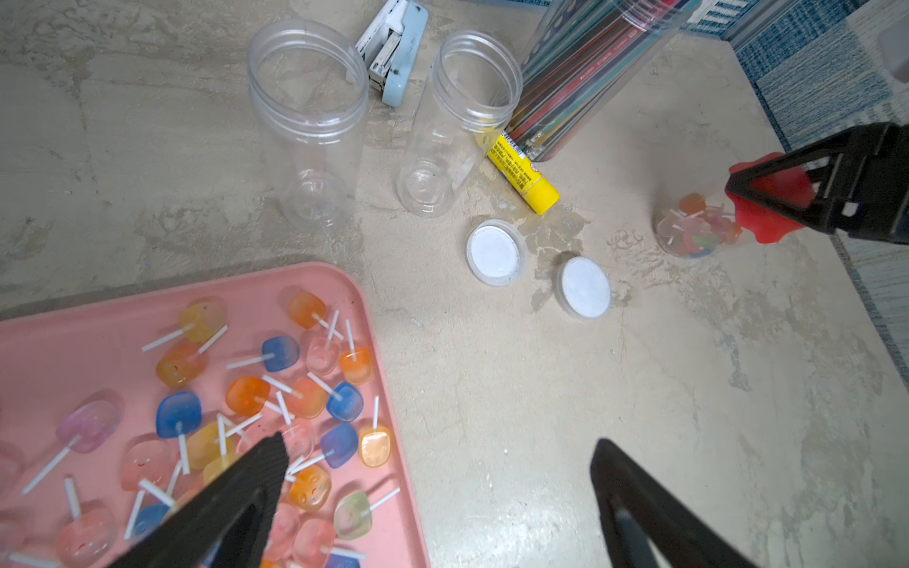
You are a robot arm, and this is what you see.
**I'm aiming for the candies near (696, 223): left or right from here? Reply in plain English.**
right

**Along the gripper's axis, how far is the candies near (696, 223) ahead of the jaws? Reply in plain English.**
9.4 inches ahead.

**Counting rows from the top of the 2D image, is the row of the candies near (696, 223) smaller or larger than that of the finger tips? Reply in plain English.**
The row number is smaller for the candies near (696, 223).

